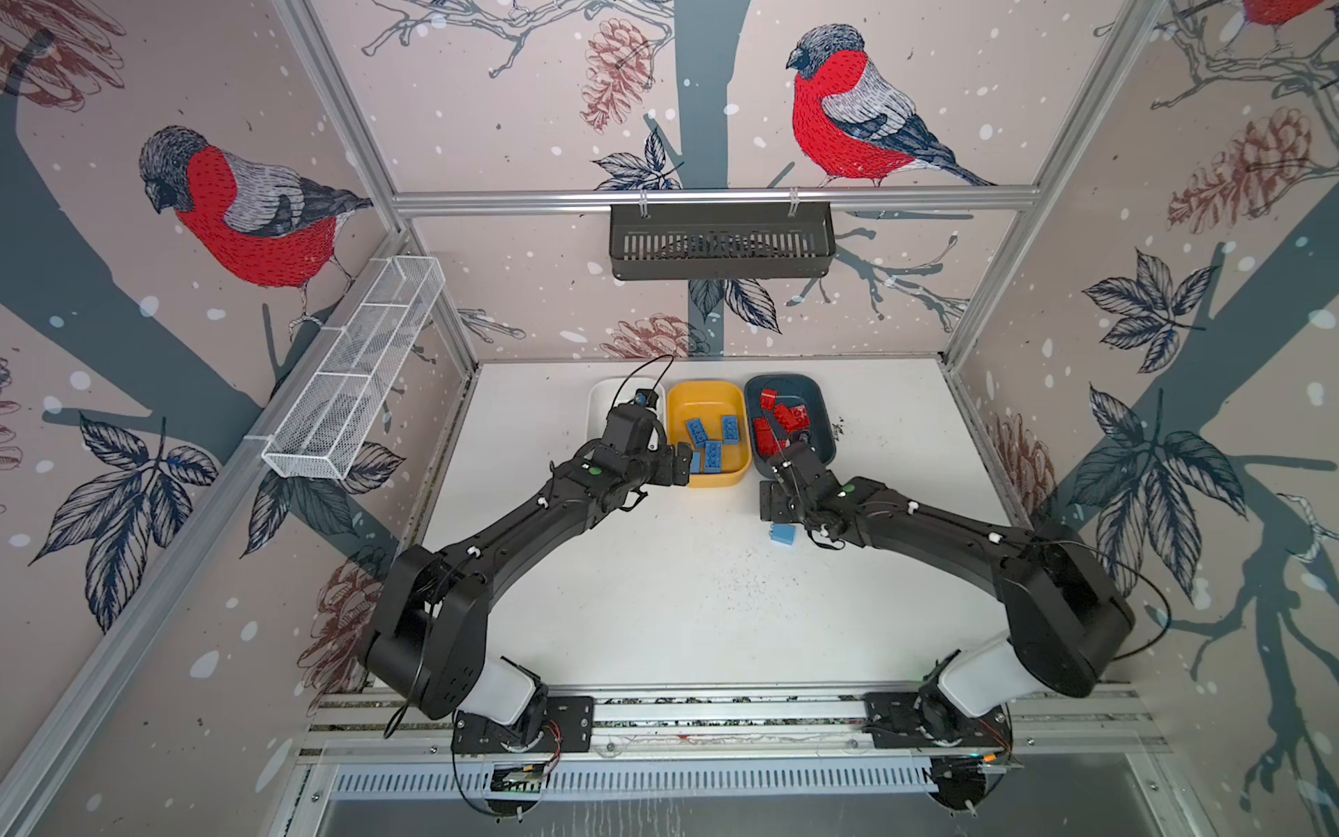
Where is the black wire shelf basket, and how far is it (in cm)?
(683, 242), 108.1 cm
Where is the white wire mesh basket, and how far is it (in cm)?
(318, 437), 70.7 cm
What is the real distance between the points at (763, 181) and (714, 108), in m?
0.159
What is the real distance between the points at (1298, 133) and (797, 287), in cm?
71.7
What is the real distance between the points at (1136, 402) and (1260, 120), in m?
0.363
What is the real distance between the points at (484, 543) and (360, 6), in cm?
80.5
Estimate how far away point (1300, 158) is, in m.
0.537
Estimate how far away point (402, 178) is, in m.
0.927
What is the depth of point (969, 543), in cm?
50.9
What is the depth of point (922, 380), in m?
1.198
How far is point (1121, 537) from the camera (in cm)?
77.9
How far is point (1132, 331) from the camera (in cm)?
74.8
